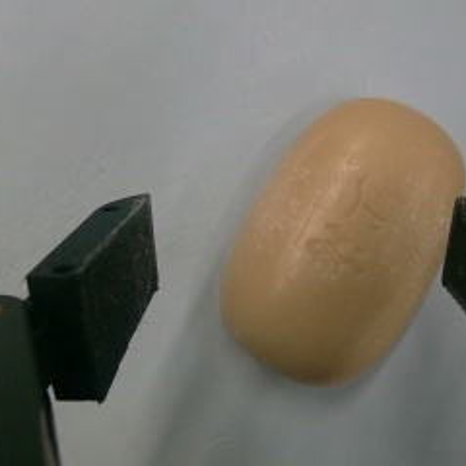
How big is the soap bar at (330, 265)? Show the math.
True size ≈ 9.2 cm
Edge pixels: (277, 372), (409, 108)
Size in the image = √((409 − 277)² + (372 − 108)²) = 295 px
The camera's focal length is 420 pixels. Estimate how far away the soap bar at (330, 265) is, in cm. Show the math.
Distance = focal length × true size ÷ size in the image = 420 × 9.2 ÷ 295 = 13.1 cm
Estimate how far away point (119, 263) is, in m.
0.09
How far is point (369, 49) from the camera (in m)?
0.16
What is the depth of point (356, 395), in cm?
14.0
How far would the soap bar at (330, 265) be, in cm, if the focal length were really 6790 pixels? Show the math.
Distance = focal length × true size ÷ size in the image = 6790 × 9.2 ÷ 295 = 211.8 cm
